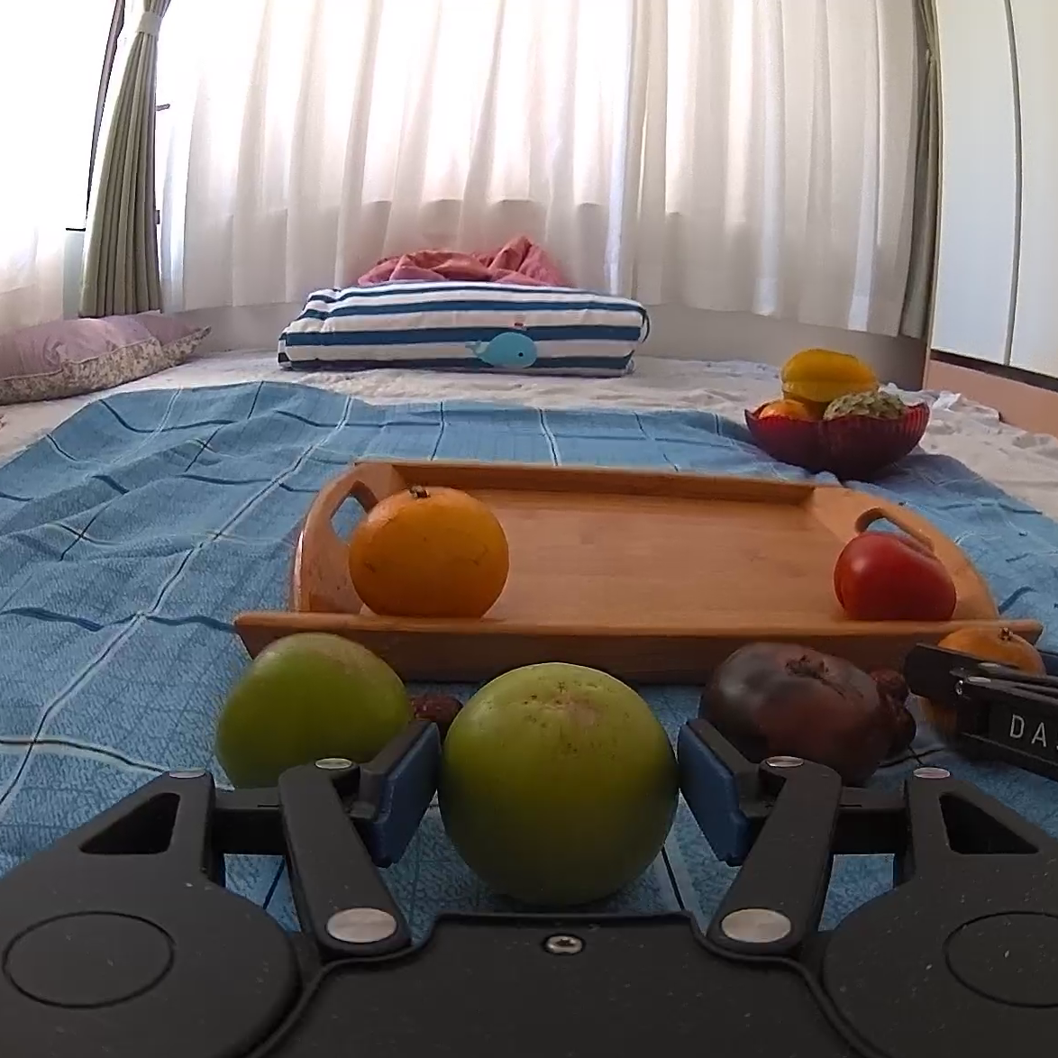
Would a 5 cm gap between the fingers be wide enough for the large orange at (x=429, y=552)? Return JSON.
Answer: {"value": false}
Which horizontal direction in the frame leads the large orange at (x=429, y=552) to the red tomato at (x=892, y=577)? Return JSON.
Answer: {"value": "right"}
